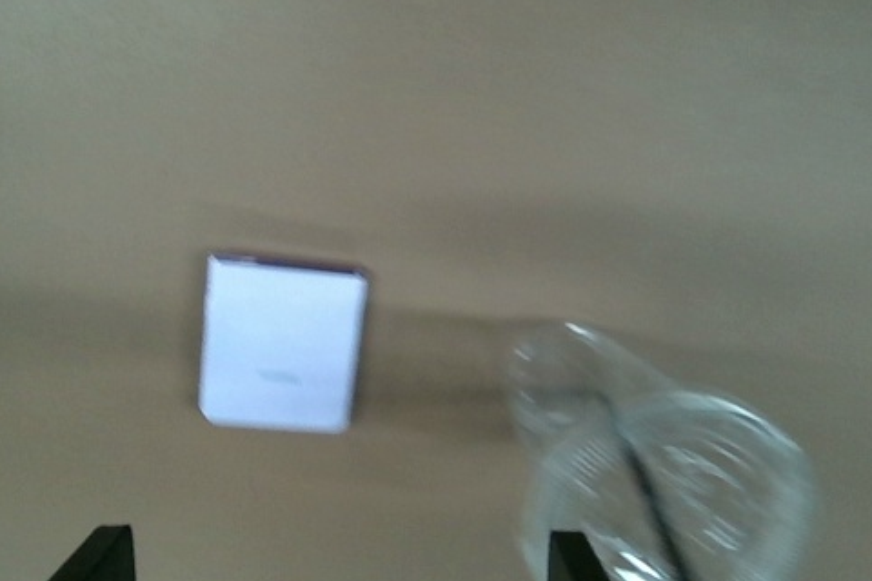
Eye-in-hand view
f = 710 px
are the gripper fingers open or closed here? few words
Open, tips spread apart
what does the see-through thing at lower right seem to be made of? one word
Plastic
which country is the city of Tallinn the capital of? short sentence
Tallinn is the capital of Estonia.
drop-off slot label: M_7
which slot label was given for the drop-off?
The drop-off slot label is M_7.
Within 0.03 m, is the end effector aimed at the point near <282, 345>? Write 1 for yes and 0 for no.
0
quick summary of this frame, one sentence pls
A blurry view of a brown surface with a white squarish object on the left, a clear cup-like container with a dark thin stick or straw at lower right, and two black gripper tips at the bottom edge.
